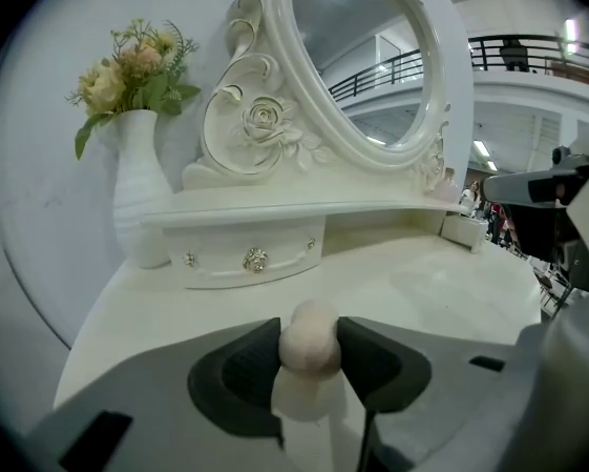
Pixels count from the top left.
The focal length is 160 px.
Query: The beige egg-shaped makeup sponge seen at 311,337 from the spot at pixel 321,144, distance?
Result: About 277 mm.
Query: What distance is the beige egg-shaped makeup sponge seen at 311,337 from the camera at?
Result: About 82 mm.
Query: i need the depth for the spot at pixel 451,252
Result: About 256 mm.
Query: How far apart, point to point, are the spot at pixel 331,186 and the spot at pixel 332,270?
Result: About 166 mm.
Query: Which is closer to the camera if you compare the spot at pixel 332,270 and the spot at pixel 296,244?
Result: The spot at pixel 296,244.
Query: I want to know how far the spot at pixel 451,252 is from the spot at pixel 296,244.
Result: About 357 mm.
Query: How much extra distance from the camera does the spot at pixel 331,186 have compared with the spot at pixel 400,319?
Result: About 160 mm.
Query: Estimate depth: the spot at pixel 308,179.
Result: About 266 mm.
